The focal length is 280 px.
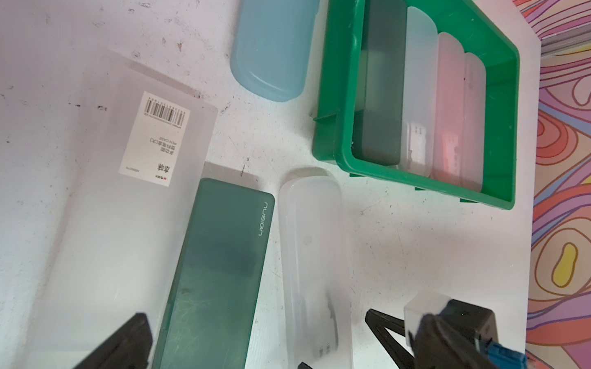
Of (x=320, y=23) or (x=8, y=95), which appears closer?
(x=8, y=95)

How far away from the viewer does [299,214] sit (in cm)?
28.7

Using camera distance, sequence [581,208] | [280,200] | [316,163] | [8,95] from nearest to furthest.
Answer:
[8,95]
[280,200]
[316,163]
[581,208]

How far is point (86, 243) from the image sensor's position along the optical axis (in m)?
0.17

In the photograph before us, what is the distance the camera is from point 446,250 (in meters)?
0.45

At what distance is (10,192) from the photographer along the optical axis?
0.16 meters

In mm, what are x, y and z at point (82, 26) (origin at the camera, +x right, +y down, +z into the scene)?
(-149, -103, 180)

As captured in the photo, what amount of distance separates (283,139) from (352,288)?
0.608 feet

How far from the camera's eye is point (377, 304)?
35.8 cm

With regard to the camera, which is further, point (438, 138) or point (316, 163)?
point (438, 138)

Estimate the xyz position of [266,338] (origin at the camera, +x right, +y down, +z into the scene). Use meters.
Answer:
(-0.029, 0.136, 0.264)

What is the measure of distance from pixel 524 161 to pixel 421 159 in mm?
439

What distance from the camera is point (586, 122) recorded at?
0.67m

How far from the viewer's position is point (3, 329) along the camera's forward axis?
0.16 meters

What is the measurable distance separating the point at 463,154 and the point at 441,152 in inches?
2.54

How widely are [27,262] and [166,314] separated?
0.09 m

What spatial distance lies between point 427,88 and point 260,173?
0.884ft

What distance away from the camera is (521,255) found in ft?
2.06

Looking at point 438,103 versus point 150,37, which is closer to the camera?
point 150,37

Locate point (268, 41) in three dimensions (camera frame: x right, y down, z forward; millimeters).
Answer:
(-26, -123, 247)

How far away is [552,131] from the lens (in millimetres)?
717

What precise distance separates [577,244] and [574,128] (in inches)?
10.11

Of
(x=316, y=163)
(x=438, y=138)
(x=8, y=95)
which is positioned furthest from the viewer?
(x=438, y=138)
